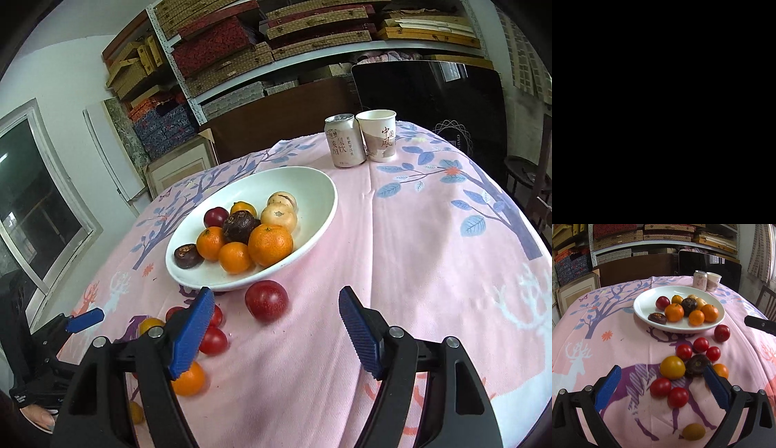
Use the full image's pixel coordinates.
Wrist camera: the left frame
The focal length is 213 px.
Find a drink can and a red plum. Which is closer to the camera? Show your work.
Drink can: pixel (345, 144), depth ≈ 32.3 cm
Red plum: pixel (267, 301), depth ≈ 17.0 cm
Depths: 17.0 < 32.3
Answer: red plum
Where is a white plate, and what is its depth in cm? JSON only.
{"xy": [310, 196], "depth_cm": 29.6}
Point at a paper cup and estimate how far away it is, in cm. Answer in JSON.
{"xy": [377, 136], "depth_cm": 29.3}
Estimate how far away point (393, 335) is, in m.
0.068
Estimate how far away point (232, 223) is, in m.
0.242
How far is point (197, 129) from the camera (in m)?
1.214
